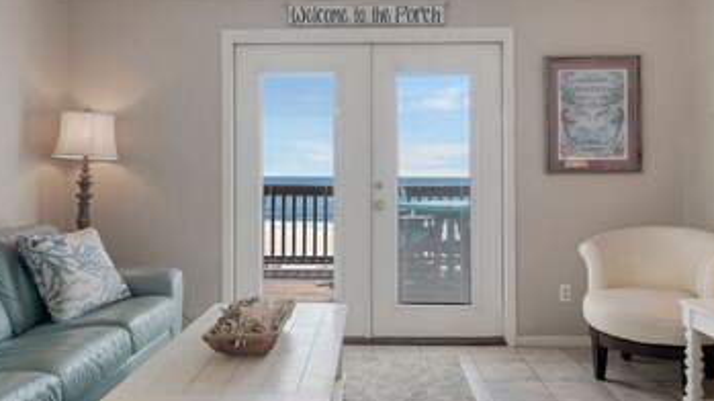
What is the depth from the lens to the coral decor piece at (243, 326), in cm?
206.8
